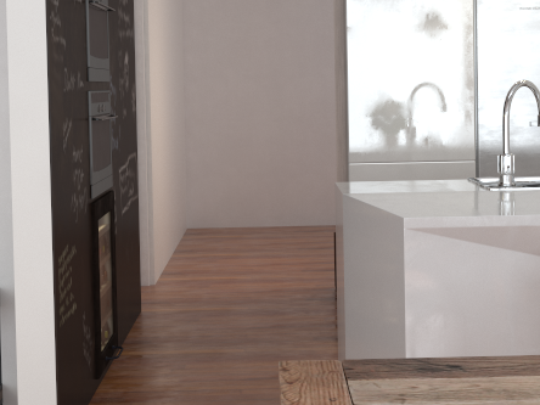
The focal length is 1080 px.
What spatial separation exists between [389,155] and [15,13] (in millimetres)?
2206

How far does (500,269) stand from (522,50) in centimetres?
209

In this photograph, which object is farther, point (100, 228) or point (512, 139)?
point (512, 139)

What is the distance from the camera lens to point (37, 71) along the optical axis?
3789mm

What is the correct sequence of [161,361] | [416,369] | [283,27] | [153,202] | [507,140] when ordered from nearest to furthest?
[416,369] < [507,140] < [161,361] < [153,202] < [283,27]

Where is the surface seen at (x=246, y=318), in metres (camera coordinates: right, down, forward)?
(-0.13, 0.64, 6.12)

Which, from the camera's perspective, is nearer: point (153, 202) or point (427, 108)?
point (427, 108)

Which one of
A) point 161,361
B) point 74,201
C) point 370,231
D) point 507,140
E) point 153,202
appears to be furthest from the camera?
point 153,202

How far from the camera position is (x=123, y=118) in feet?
18.7

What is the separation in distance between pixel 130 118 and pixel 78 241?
177 cm

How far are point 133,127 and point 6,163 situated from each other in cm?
177

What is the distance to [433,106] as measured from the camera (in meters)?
5.31

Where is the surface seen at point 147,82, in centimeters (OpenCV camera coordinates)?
(-80, -79, 706)

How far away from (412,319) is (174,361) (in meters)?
1.98

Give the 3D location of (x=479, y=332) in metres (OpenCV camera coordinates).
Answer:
(0.68, 0.42, 3.52)

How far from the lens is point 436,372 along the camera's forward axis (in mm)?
2128

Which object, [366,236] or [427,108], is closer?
[366,236]

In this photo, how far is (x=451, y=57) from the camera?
5.29m

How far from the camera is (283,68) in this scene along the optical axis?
388 inches

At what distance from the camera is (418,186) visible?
13.5ft

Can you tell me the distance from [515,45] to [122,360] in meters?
2.46

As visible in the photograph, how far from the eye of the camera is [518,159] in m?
5.35

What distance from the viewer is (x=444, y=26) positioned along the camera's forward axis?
5269 mm
